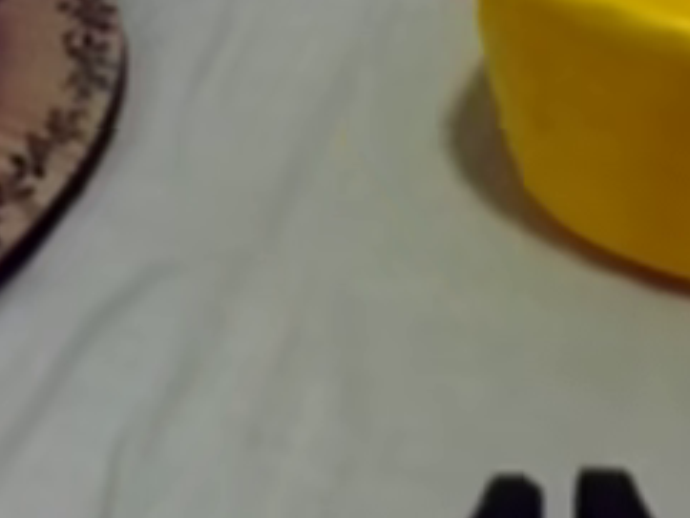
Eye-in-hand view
[request] Check whether the point at (448, 238) lies at a greater depth than the point at (4, 24).
[reply] no
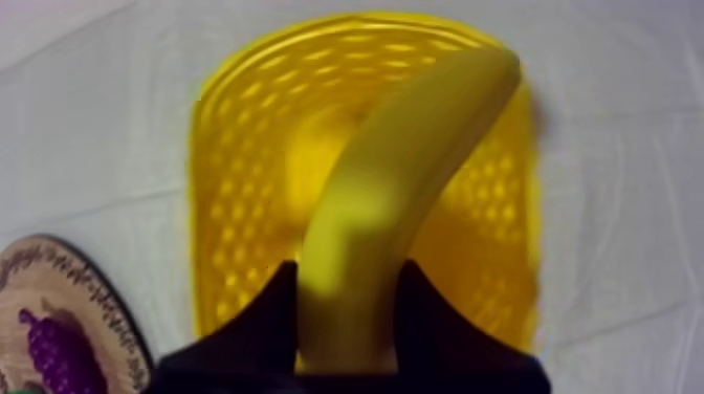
[request] Check whether the point at (38, 165) lies at a greater depth than the point at (668, 290).
[reply] yes
